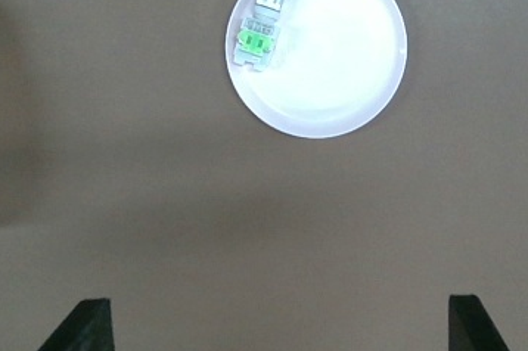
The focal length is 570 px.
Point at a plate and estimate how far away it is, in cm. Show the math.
Pixel: (334, 74)
Opposite edges: (224, 47), (406, 47)
Span in the image = 406 - 224 = 182 px
Real span ~ 18.5 cm
Depth = focal length * real span / span in the image = 570 * 18.5 / 182 = 57.9 cm
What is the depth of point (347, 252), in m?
0.616
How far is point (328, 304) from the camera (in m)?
0.622
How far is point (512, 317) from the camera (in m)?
0.618
